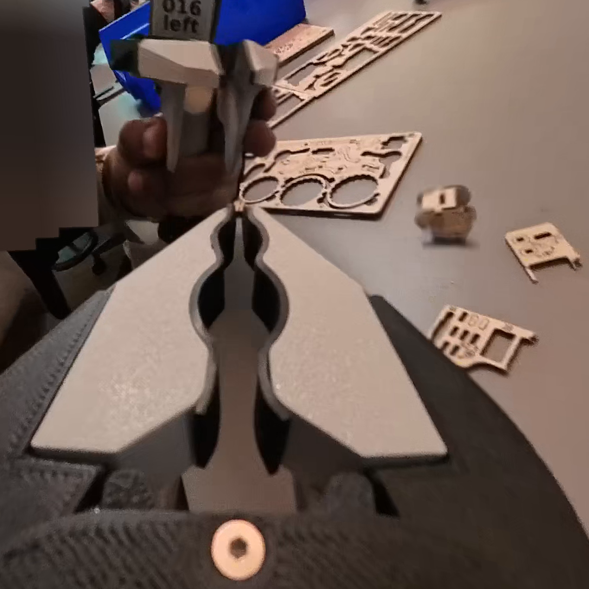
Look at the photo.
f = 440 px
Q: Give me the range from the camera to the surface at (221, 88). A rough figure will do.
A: around 8 inches
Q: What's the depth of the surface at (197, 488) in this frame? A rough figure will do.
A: around 8 inches
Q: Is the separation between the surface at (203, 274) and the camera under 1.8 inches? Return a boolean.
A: false
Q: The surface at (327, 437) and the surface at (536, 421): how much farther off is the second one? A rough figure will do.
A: around 4 inches
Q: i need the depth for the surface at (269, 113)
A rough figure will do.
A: around 9 inches
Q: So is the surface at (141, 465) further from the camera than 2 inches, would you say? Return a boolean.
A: true
